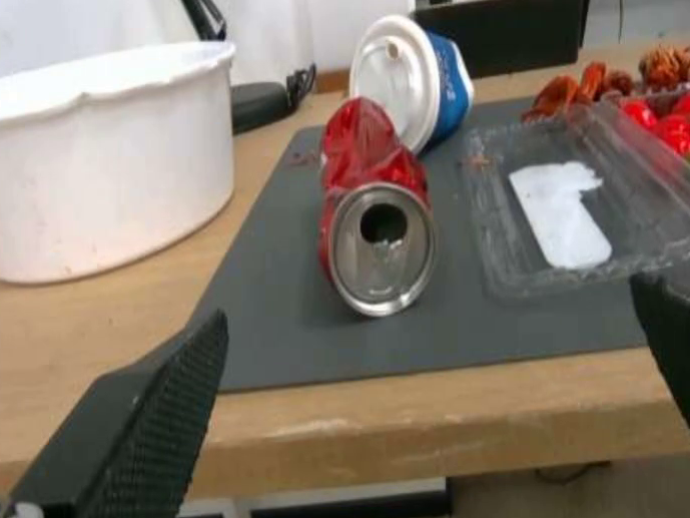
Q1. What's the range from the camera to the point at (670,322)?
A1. 9.6 cm

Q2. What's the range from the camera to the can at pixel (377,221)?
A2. 24.2 cm

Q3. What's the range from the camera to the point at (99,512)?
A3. 7.3 cm

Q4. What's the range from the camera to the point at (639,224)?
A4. 25.4 cm

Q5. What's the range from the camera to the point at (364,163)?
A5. 28.9 cm

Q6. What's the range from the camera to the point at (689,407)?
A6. 9.1 cm

